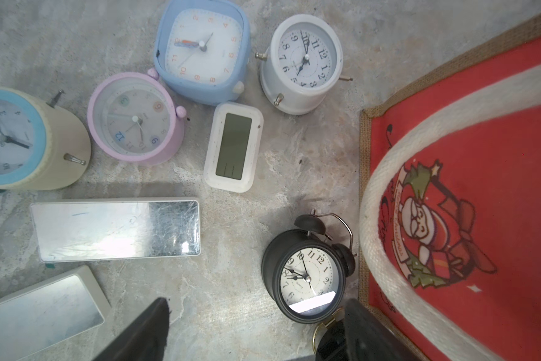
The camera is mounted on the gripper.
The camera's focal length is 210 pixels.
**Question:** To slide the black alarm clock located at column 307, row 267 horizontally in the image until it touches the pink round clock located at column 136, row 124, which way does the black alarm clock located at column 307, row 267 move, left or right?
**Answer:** Left

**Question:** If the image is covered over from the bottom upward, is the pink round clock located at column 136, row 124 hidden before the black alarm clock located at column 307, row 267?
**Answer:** No

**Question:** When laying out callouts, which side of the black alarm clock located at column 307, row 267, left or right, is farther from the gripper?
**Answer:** Right

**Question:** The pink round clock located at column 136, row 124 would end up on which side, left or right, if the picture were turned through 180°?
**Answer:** Right

